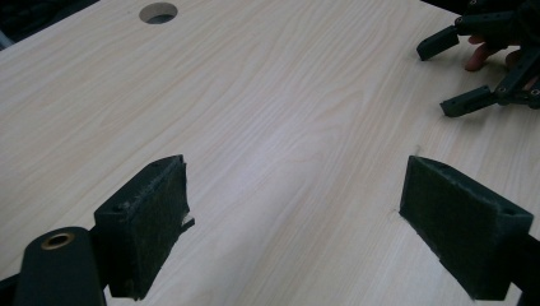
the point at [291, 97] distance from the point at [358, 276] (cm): 18
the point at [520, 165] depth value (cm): 26
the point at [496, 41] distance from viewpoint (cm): 29
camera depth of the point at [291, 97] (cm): 29
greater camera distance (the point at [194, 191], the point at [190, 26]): point at [190, 26]
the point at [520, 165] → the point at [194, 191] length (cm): 30
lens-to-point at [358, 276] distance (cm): 20
